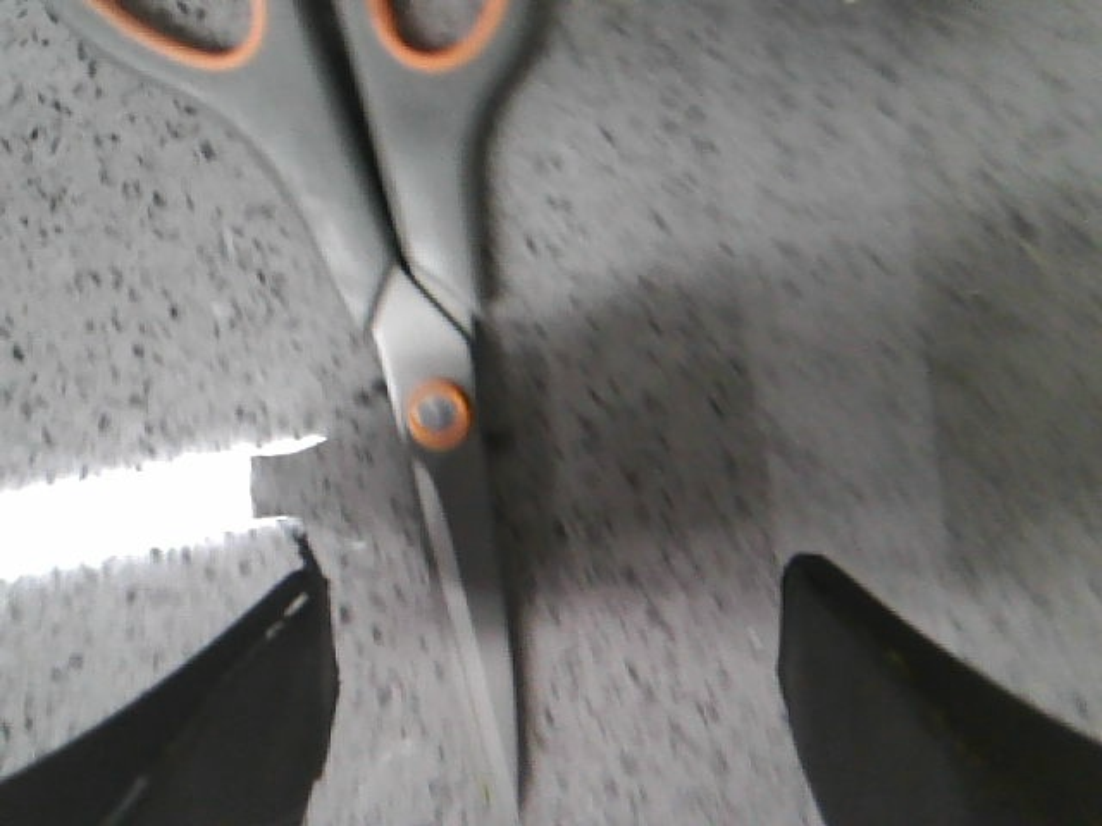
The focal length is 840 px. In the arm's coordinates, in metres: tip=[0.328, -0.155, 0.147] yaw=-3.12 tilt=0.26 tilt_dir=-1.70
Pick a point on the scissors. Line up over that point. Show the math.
Scissors: at (365, 121)
Where the gripper would land: (551, 542)
Gap right in the image ≈ -0.028 m
Gap up in the image ≈ 0.075 m
Image right, in the arm's axes = (cos(yaw), sin(yaw)) = (cos(-3.12), sin(-3.12)) = (-1.000, -0.022)
Image up, in the arm's axes = (-sin(yaw), cos(yaw)) = (0.022, -1.000)
Move = gap right · image right + gap up · image up = -0.028 · (-1.000, -0.022) + 0.075 · (0.022, -1.000) = (0.030, -0.074) m
Goal = tip + move = (0.328, -0.155) + (0.030, -0.074) = (0.358, -0.229) m
Distance to move = √(0.030² + (-0.074)²) = 0.080 m
Lined up before moving (within 0.02 m)? 0.080 ≥ 0.02, so no
